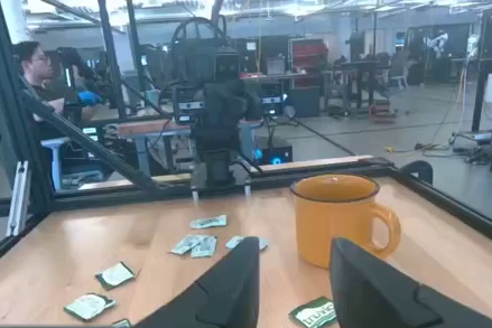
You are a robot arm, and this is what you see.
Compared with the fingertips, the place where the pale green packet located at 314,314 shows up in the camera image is lower.
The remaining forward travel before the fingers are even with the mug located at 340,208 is 0.294 metres.
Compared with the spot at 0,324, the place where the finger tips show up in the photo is higher.
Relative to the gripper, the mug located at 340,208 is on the right.
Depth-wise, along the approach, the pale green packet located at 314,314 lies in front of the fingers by 0.213 metres.
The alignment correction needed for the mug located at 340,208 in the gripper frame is 0.081 metres right and 0.100 metres down.
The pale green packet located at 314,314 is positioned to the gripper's right.
